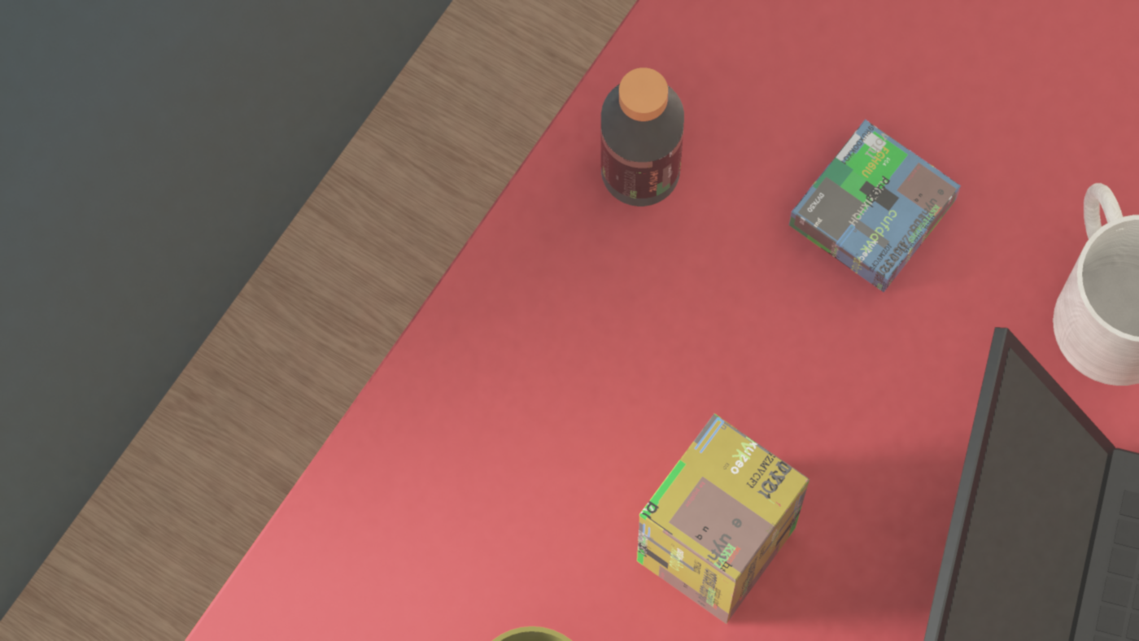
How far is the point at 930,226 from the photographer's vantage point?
171.6cm

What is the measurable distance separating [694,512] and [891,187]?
11.45 inches

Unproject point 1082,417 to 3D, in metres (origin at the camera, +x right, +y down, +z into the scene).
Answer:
(0.314, 0.060, 1.631)

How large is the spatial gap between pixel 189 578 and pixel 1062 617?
3.507 feet

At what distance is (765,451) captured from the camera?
1.566 metres

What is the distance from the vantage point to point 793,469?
5.125ft

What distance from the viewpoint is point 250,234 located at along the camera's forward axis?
248.4 cm

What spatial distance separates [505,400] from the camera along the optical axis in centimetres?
170.5

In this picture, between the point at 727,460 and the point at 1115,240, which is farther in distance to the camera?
the point at 1115,240

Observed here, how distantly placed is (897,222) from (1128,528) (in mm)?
242

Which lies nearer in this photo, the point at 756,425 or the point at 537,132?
the point at 756,425

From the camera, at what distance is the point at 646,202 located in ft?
5.704

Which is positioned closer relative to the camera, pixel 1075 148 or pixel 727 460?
pixel 727 460

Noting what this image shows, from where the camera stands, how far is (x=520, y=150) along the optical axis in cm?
259.5

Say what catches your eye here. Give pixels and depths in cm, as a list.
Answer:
- bottle [641, 138]: 164.9 cm
- box [874, 205]: 171.5 cm

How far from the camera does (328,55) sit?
2.401 metres

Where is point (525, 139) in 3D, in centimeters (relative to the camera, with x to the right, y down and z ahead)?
(-4.3, -17.7, 259.9)

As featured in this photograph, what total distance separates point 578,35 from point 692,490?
3.745 feet
